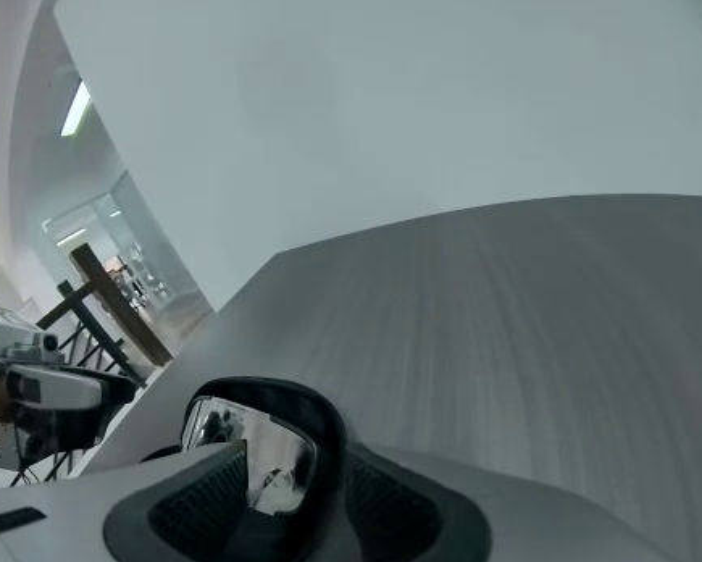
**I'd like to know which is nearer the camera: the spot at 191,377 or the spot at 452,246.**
spot at 191,377

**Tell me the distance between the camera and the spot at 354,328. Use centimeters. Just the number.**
24.4

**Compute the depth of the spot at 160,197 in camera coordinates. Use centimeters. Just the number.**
54.8

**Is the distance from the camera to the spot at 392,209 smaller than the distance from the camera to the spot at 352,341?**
Nope

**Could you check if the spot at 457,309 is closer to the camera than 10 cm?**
Nope

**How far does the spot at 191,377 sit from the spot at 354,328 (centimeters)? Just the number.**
20.4

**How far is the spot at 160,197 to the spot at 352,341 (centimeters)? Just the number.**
68.7

